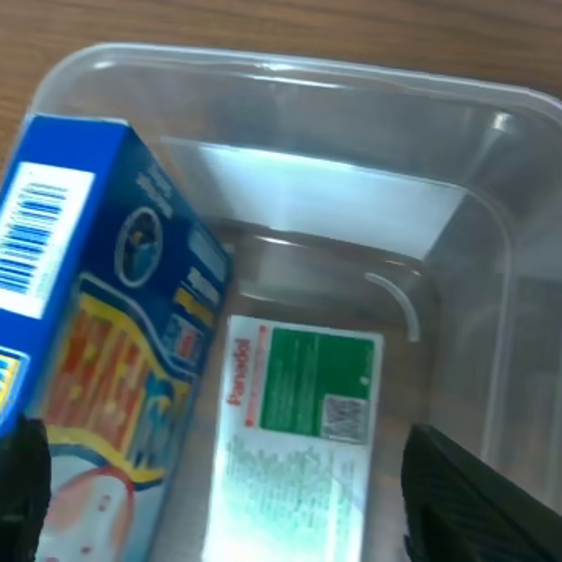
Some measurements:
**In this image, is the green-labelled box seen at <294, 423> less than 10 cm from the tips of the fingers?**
yep

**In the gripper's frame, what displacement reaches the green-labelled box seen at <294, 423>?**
right: 2.2 cm, down: 3.9 cm, forward: 5.8 cm

